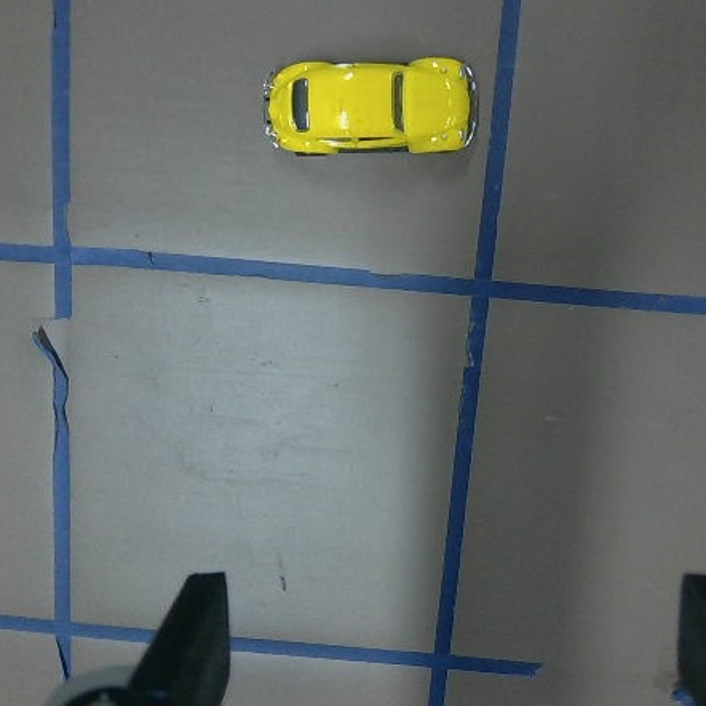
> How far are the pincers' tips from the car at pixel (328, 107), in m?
The gap between the jaw tips and the car at pixel (328, 107) is about 0.275 m.
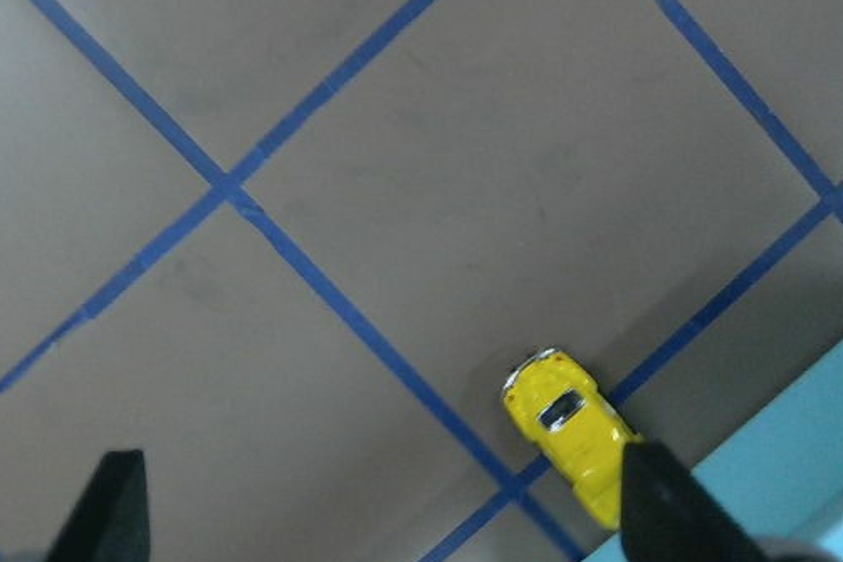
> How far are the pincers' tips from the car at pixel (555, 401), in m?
The gap between the jaw tips and the car at pixel (555, 401) is about 0.279 m.
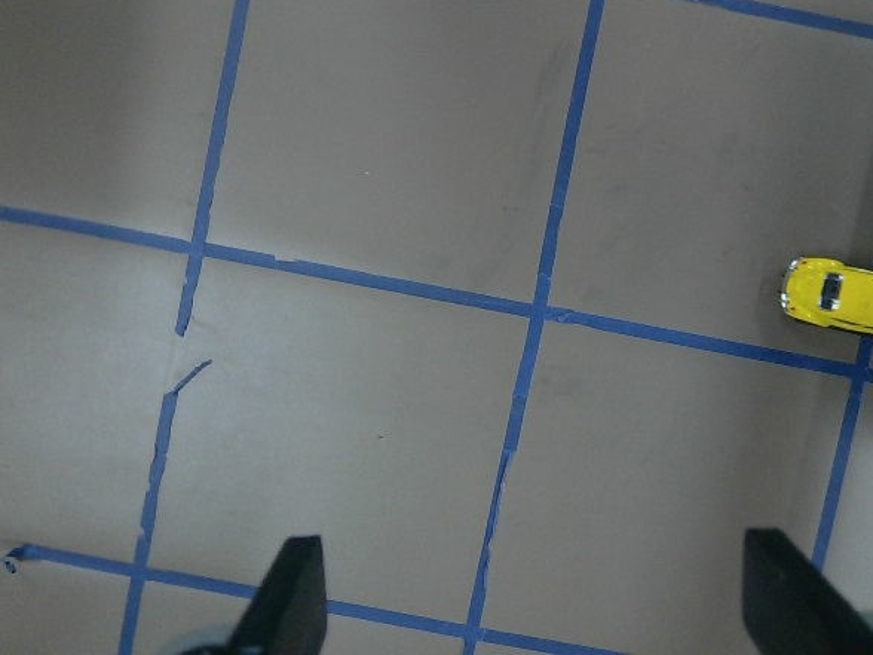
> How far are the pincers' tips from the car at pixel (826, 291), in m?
The gap between the jaw tips and the car at pixel (826, 291) is about 0.386 m.
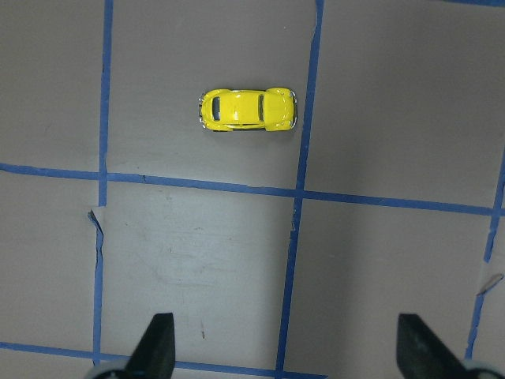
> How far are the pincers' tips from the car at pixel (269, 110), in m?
The gap between the jaw tips and the car at pixel (269, 110) is about 0.284 m.
